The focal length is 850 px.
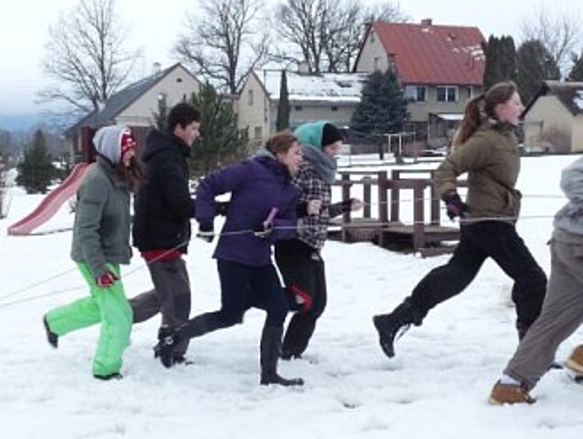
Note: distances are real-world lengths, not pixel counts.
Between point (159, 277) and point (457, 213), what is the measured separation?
2.12m

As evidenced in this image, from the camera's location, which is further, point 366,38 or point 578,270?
point 366,38

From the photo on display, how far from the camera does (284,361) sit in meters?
6.22

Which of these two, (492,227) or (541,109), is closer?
(492,227)

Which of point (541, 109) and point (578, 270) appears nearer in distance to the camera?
point (578, 270)

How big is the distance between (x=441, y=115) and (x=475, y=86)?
11.7 feet

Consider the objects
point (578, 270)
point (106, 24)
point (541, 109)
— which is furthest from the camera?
point (106, 24)

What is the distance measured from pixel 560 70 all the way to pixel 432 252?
6812cm

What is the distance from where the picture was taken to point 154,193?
5.82m

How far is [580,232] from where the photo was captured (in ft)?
15.1

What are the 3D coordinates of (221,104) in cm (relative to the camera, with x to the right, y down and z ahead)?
(-202, -332, 2463)

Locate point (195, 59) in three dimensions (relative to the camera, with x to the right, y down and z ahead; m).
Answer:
(-7.83, -12.95, 69.13)

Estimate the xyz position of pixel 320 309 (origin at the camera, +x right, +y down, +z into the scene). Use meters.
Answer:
(0.20, 0.64, 6.08)

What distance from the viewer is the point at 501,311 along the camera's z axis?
7944 mm

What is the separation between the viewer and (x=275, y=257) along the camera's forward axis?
5.90 meters

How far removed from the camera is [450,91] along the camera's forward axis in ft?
212

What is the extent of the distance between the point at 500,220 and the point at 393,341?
3.85 feet

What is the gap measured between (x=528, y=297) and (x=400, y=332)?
37.7 inches

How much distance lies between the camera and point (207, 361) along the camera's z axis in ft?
20.5

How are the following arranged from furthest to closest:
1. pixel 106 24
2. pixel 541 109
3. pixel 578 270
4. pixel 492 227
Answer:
pixel 106 24 > pixel 541 109 > pixel 492 227 > pixel 578 270

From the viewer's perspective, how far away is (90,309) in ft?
20.0

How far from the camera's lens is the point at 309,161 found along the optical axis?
19.4 ft

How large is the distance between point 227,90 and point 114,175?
211ft
